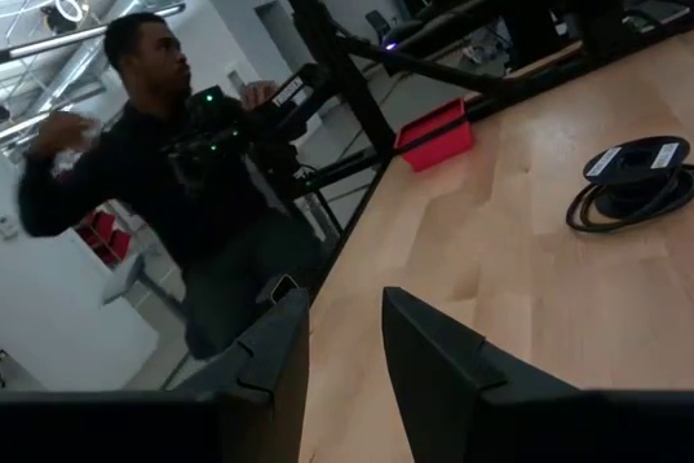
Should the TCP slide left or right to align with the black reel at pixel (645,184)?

right

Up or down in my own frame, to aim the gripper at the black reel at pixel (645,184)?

down

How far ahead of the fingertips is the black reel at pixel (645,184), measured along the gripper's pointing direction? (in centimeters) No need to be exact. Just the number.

21

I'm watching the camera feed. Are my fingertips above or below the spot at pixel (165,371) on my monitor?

above

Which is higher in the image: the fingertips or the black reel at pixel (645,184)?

the black reel at pixel (645,184)

